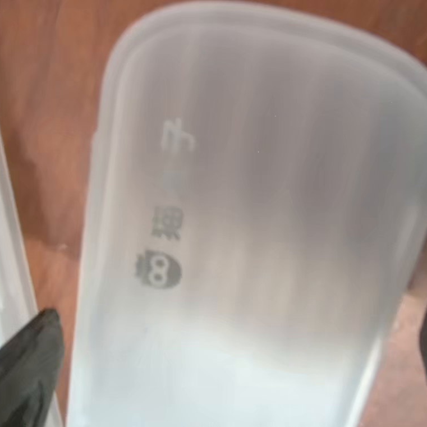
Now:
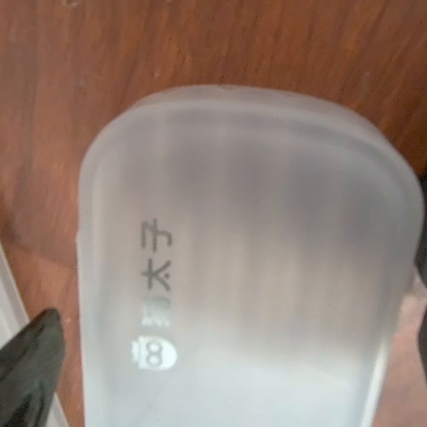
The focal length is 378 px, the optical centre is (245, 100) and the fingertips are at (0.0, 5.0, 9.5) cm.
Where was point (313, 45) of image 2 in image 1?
out of view
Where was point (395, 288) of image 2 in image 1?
[414, 234]
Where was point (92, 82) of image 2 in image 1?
out of view
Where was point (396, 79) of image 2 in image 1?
out of view
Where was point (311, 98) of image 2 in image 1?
[345, 24]
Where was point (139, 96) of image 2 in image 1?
[169, 7]
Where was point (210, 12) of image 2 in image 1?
out of view
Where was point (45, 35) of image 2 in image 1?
out of view
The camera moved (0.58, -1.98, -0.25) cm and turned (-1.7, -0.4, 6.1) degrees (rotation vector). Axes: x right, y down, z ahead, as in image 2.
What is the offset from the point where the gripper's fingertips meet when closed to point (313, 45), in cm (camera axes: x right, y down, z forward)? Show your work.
Same point in image 1: out of view, so can't triangulate
Depth ≈ 8.4 cm
Right of the camera = (x - centre x) * depth / focal length = (313 - 245) * 8.4 / 378 = 1.5 cm
Down from the camera = (y - centre y) * depth / focal length = (45 - 100) * 8.4 / 378 = -1.2 cm
From the fingertips = (right, down, depth) - fingertips = (1.5, -1.2, 8.4) - (0.0, 5.0, 9.5) = (1.5, -6.2, -1.1) cm
Between the fingers? no
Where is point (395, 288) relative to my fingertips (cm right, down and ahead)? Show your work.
Same point in image 1: (414, 234)
Lens distortion: small
Corrected for the turn = (414, 234) rotated by (1.7, 0.4, -6.1) degrees = (428, 203)
Shift in y = 203 - 288 = -85 px
Pixels from centre = 203 - 100 = 103 px
Depth = (focal length * move down - pixels from centre * move ahead) / shift = (378 * (-1.98) - 103 * (-0.25)) / (-85) = (-748.44 - (-25.75)) / (-85) = -722.69 / (-85) = 8.5 cm
Right of the camera ≈ 3.4 cm
Down from the camera ≈ 4.0 cm
From the fingertips = (right, down, depth) - fingertips = (3.4, 4.0, 8.5) - (0.0, 5.0, 9.5) = (3.4, -1.0, -1.0) cm
Between the fingers? maybe
